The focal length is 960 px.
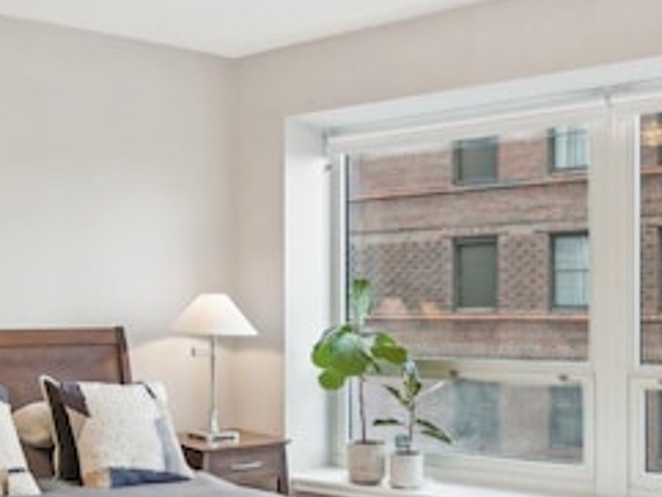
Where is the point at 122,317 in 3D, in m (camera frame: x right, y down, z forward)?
(-1.07, 0.35, 4.77)

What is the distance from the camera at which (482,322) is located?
490 cm

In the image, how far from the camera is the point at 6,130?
173 inches

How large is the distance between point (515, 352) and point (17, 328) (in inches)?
94.6

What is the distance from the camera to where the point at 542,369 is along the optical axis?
465 centimetres

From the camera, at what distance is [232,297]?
17.4 ft

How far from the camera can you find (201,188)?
17.1 ft

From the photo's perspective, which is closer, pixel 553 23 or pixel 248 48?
pixel 553 23

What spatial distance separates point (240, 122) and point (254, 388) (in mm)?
1486

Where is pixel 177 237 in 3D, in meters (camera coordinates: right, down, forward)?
(-0.83, -0.06, 5.06)

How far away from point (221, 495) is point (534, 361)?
2.04m

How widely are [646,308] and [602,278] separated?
0.23 m

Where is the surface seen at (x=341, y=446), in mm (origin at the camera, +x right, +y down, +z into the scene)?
(52, 1101, 5280)

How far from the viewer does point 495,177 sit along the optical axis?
16.2 feet

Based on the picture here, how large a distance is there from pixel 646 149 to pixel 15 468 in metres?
3.05

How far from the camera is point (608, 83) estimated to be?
14.5 ft

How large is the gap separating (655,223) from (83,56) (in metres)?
2.81

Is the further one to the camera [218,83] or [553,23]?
[218,83]

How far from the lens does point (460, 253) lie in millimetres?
5027

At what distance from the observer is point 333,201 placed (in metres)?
5.43
